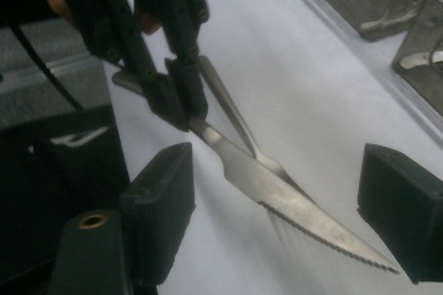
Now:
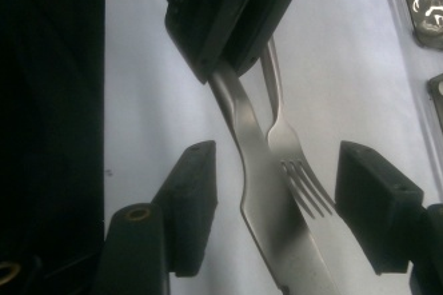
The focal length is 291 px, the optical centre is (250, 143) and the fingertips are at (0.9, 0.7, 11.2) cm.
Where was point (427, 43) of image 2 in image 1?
[377, 36]
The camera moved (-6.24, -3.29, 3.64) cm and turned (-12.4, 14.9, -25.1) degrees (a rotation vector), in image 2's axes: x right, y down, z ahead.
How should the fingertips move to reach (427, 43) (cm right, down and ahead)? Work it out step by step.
In image 1: (377, 36)
Lens distortion: small
Without the rotation = (377, 36) rotated by (12.4, -14.9, 25.1) degrees = (348, 24)
Disparity in x = 348 − 427 = -79 px
Pixels from centre = 348 − 250 = 98 px
Depth = (focal length × move right − pixels from centre × move ahead) ÷ disparity = (291 × (-6.24) − 98 × 3.64) ÷ (-79) = (-1815.84 − 356.72) ÷ (-79) = -2172.56 ÷ (-79) = 27.5 cm
Right of the camera ≈ 16.9 cm
Down from the camera ≈ -9.6 cm
Offset = (right, down, depth) − fingertips = (16.9, -9.6, 27.5) − (0.9, 0.7, 11.2) = (16.0, -10.3, 16.3) cm
Between the fingers? no
